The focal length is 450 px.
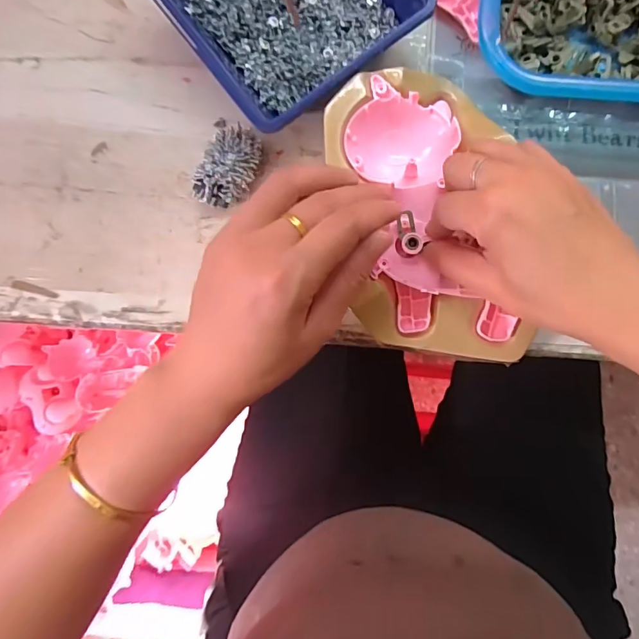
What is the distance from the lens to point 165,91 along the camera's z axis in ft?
1.064

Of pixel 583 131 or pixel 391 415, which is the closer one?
pixel 583 131

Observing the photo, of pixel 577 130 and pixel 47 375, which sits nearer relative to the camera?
pixel 577 130

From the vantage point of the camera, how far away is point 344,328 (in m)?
0.325

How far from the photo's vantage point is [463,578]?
0.338 metres

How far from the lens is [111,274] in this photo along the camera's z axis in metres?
0.340

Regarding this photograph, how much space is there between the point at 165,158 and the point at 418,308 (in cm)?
20.9

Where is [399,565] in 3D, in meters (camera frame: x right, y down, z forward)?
(0.062, 0.171, 0.349)

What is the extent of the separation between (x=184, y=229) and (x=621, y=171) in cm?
32.1

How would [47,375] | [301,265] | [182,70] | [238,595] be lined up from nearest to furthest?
1. [301,265]
2. [182,70]
3. [238,595]
4. [47,375]

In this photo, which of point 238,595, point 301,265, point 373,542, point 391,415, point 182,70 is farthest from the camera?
point 391,415

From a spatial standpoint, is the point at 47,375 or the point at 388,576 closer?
the point at 388,576

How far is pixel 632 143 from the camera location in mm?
283

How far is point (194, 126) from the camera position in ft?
1.075

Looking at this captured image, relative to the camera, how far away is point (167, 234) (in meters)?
0.334

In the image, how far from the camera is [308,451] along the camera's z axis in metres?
0.446

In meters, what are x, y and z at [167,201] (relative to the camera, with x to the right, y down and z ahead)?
(-0.104, -0.086, 0.331)

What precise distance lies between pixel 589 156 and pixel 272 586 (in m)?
0.396

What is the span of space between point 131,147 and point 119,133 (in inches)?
0.54

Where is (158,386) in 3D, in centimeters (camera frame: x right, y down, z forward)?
(-7.7, 3.0, 25.1)

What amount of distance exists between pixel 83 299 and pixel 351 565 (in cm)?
26.4

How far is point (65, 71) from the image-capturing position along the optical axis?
331mm

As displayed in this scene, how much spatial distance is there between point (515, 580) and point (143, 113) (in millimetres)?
426
